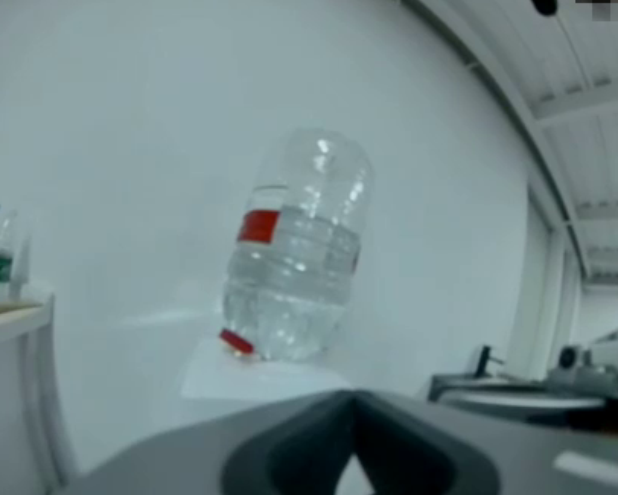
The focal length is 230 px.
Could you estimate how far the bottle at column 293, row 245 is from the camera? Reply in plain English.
It's about 36.4cm away.
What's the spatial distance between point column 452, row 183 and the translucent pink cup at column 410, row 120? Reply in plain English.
I can't answer that: there isn't a translucent pink cup in the photo.
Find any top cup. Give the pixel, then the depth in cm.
This photo doesn't show any top cup.
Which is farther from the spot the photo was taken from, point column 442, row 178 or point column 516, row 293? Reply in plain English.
That's point column 516, row 293.
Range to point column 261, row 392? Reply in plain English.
Its depth is about 29.3cm.
